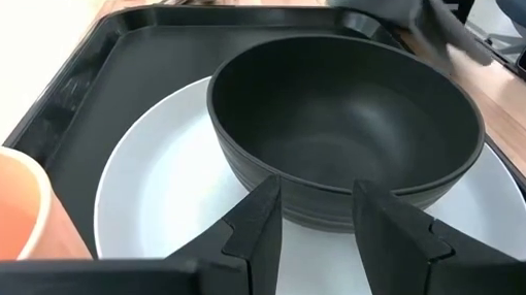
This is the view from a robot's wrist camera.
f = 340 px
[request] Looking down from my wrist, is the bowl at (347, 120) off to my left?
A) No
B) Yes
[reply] A
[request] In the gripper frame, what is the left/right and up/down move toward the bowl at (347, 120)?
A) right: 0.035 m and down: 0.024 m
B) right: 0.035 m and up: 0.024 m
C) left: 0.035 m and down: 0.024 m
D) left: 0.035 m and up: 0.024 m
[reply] A
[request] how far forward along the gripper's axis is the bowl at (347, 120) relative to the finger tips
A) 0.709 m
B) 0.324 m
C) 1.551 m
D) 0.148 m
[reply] D
